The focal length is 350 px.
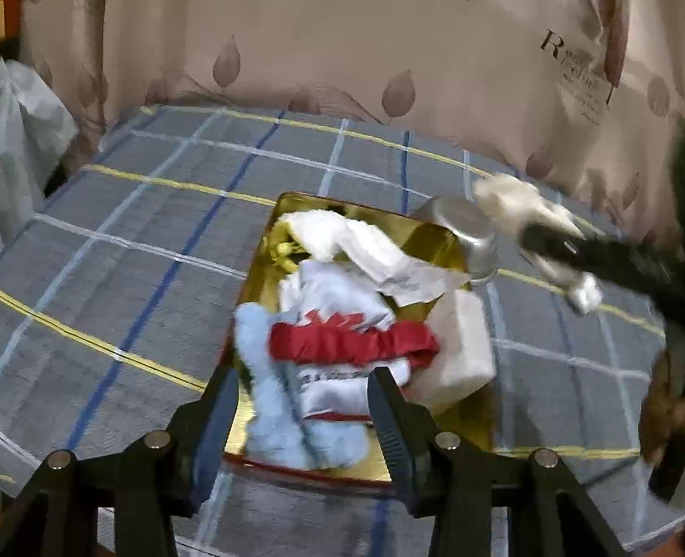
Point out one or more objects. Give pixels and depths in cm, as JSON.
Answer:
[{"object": "white printed cloth", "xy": [336, 295], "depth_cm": 20.7}, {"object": "gold tin tray", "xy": [425, 231], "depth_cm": 33.1}, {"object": "light blue cloth", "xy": [274, 399], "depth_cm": 17.8}, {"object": "white block", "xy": [462, 348], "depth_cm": 20.3}, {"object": "red scrunchie", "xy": [353, 343], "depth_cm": 19.7}]

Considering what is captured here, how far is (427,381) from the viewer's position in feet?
0.72

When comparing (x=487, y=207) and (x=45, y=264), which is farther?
(x=45, y=264)

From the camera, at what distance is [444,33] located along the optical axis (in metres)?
0.41

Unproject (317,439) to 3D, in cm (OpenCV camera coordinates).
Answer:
(-1.2, 9.0, 17.8)

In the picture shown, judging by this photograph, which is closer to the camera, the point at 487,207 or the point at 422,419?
the point at 422,419

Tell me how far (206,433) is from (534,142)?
65.1cm

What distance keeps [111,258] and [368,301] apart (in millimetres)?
242

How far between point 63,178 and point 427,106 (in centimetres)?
88.3

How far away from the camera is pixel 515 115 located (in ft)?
1.61

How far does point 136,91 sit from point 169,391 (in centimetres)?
55.1

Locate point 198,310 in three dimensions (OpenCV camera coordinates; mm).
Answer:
(-116, 26, 261)

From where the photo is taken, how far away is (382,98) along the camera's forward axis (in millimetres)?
514

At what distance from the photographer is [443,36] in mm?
417

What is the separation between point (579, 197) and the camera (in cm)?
56.6

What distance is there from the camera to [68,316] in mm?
220

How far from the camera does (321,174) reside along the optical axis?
43.1cm

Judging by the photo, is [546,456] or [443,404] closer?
[546,456]
